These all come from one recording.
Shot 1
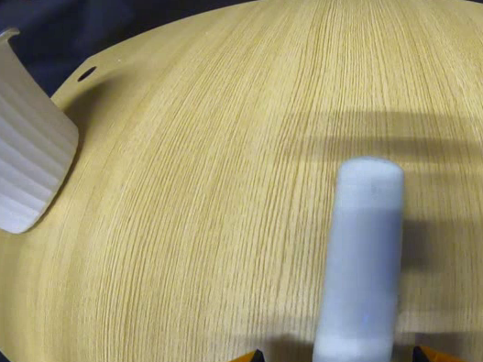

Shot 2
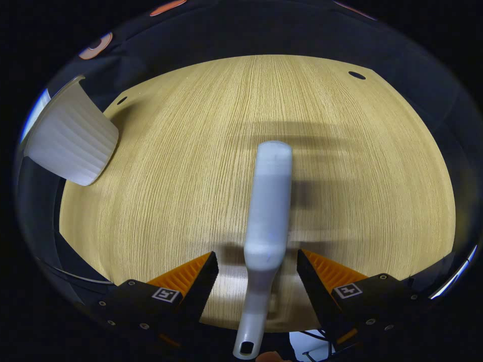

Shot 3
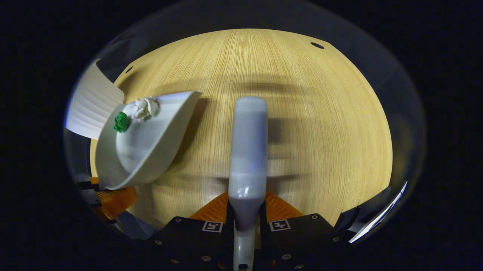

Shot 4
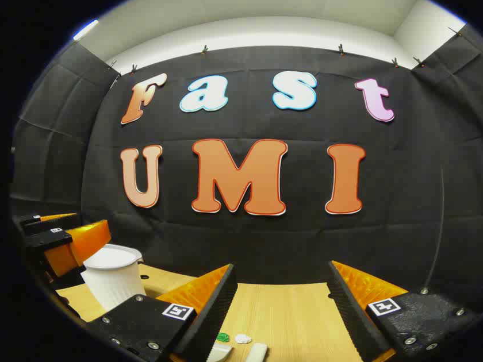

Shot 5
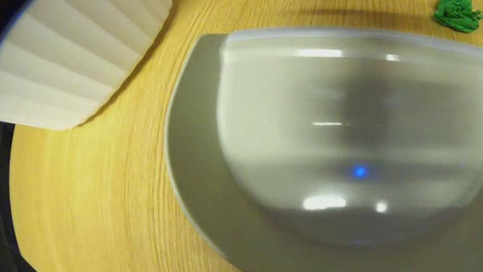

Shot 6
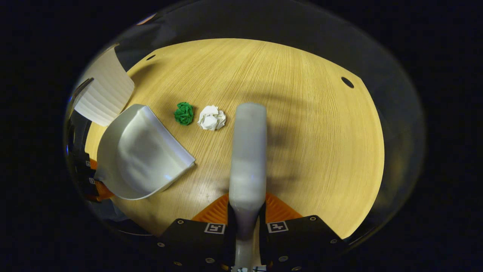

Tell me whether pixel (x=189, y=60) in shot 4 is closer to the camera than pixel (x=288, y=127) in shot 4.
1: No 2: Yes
1: No
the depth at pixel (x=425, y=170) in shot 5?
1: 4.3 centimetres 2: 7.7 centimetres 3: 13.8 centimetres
3: 13.8 centimetres
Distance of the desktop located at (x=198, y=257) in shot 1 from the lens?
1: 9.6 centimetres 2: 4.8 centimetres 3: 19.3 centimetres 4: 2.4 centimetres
3: 19.3 centimetres
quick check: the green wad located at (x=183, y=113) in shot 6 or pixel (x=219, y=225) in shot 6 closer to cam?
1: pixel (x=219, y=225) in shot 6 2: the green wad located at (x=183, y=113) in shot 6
1: pixel (x=219, y=225) in shot 6
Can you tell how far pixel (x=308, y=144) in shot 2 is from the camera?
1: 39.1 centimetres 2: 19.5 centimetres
2: 19.5 centimetres
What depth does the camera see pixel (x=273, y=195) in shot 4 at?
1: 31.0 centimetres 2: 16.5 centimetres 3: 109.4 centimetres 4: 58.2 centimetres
4: 58.2 centimetres
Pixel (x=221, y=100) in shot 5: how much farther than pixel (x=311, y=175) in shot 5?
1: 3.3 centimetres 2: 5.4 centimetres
1: 3.3 centimetres
